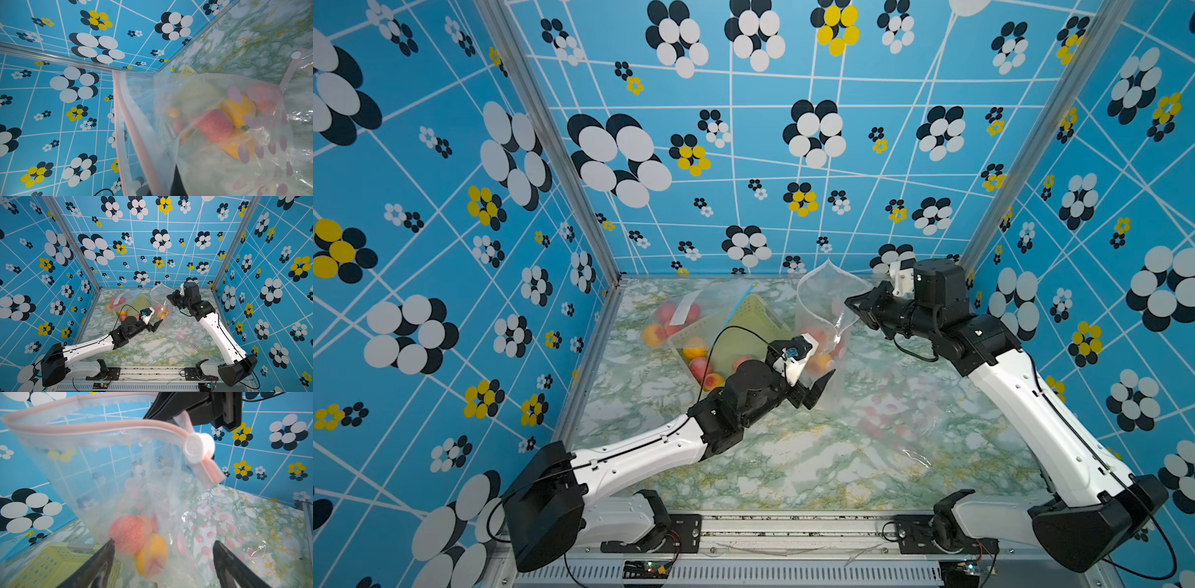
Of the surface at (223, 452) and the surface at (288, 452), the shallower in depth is the surface at (288, 452).
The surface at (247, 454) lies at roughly five hundred twenty millimetres from the camera.
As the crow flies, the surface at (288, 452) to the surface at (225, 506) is three hundred six millimetres.
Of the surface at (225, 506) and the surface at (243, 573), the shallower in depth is the surface at (243, 573).
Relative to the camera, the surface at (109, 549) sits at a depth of eighty-eight millimetres.
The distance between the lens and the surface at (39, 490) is four hundred two millimetres.
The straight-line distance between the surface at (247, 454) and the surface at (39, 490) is eight hundred eighty millimetres.
